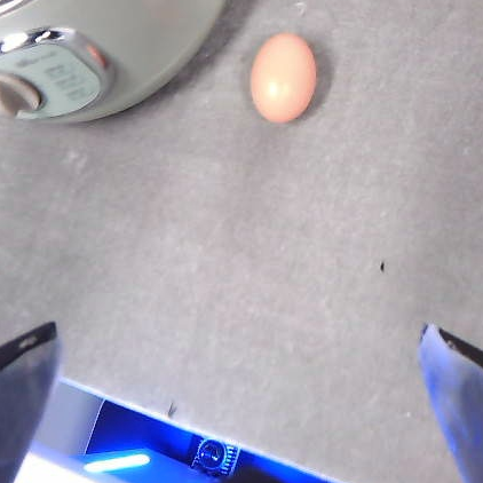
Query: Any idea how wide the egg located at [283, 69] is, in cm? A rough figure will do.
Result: My estimate is 4 centimeters.
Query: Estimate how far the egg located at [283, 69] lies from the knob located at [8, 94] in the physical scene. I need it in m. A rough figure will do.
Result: 0.17 meters or so.
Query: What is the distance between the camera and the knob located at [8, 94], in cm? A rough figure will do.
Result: 31 centimeters from the camera.
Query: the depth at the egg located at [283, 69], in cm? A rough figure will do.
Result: Looks like 33 centimeters.
